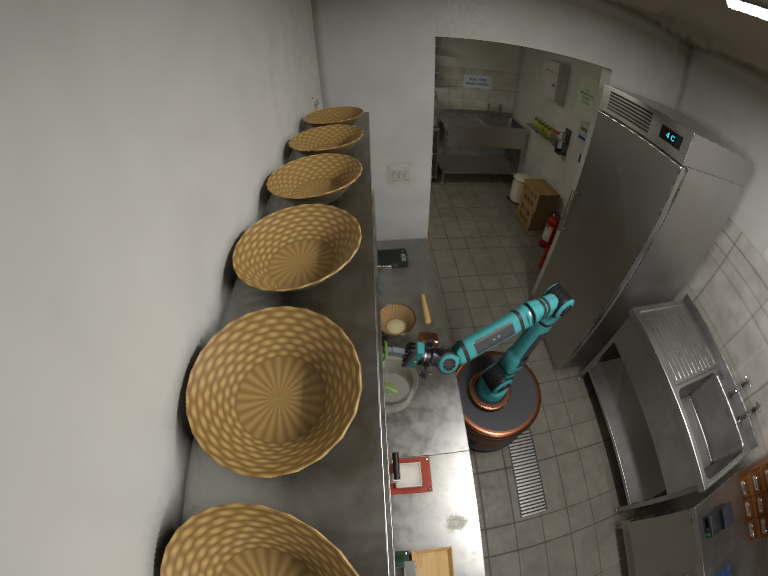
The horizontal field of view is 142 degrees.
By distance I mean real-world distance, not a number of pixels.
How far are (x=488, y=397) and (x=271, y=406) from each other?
1.506m

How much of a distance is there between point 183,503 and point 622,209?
2.008 meters

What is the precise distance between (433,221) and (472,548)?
3.254 meters

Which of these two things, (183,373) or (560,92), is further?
(560,92)

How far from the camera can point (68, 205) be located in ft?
0.498

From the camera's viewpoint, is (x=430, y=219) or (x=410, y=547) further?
(x=430, y=219)

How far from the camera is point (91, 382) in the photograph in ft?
0.559

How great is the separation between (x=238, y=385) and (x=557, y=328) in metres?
2.386

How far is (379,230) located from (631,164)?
1.610 meters

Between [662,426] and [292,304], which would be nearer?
[292,304]

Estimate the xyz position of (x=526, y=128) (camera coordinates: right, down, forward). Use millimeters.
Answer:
(1945, -2177, 3545)

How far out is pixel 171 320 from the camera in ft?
1.001

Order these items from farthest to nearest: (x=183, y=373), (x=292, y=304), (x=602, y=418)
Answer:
(x=602, y=418)
(x=292, y=304)
(x=183, y=373)

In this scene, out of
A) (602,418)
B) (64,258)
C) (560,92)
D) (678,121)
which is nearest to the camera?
(64,258)

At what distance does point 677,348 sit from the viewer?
1.259 metres

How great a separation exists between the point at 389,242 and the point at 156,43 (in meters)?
1.821

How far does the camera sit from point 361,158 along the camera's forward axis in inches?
30.46

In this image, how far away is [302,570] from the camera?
207mm

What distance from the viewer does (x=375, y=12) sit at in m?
1.047

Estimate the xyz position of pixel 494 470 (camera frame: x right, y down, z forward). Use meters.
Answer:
(0.740, 1.223, 1.743)

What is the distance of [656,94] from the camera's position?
1191 mm

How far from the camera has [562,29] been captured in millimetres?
1036

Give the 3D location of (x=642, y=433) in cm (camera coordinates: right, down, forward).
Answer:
(190.7, 107.4, 154.8)
